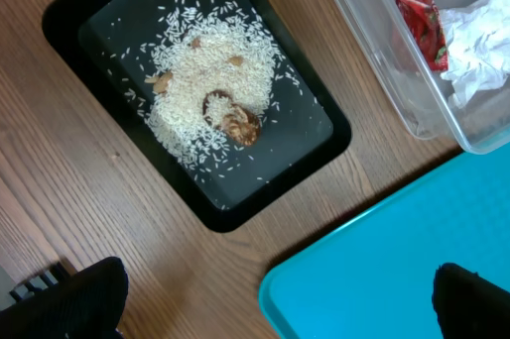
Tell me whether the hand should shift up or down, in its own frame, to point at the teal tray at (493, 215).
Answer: down
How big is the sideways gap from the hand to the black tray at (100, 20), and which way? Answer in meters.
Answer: 0.183 m left
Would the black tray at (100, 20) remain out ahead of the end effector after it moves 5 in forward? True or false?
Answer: true
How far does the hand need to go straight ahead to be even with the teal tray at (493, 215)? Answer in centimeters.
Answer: 26.5 cm
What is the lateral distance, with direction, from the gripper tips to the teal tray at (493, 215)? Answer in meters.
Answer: 0.268 m right
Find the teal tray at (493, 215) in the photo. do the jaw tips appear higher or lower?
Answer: lower
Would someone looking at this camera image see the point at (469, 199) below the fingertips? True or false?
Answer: false
